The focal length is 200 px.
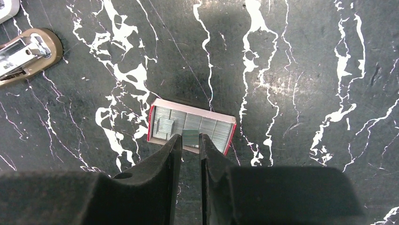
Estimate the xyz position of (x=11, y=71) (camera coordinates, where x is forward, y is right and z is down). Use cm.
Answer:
(15.5, -14.5, -3.4)

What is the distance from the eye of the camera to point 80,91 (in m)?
0.18

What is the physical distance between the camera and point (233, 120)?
16.6 cm

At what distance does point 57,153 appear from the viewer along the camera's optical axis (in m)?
0.21

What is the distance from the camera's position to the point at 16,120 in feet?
0.65

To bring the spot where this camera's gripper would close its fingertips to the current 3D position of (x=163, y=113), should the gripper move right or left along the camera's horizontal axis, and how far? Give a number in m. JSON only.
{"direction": "left", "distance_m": 0.022}

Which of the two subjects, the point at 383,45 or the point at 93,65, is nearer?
the point at 383,45

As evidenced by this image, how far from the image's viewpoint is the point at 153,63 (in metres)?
0.16

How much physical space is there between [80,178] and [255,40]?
14.1 centimetres

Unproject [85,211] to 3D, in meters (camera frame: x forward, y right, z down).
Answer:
(0.035, -0.019, 0.017)

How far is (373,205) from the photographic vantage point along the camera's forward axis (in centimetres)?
19.2

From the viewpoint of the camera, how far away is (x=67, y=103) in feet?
0.60

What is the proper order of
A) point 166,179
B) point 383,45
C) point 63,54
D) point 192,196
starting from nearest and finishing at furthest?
point 166,179 < point 383,45 < point 63,54 < point 192,196

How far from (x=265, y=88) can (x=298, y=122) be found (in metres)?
0.04

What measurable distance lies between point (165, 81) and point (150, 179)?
0.359 feet

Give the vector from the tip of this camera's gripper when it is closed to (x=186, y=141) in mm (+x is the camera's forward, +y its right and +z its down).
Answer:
(33, -4, 7)

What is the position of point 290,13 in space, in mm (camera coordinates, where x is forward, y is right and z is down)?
(135, 61, -67)

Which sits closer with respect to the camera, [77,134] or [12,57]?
[12,57]

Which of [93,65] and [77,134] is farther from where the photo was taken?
[77,134]

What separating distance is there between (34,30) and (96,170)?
138mm

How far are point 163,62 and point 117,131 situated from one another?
81mm

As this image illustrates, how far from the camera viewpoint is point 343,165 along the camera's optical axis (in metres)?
0.18

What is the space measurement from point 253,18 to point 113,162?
0.599ft

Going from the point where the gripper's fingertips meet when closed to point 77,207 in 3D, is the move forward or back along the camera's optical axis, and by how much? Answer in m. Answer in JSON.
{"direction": "back", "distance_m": 0.117}

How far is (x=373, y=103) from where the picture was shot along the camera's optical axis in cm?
15.3

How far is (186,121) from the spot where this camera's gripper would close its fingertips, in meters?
0.03

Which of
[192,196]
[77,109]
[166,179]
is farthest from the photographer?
[192,196]
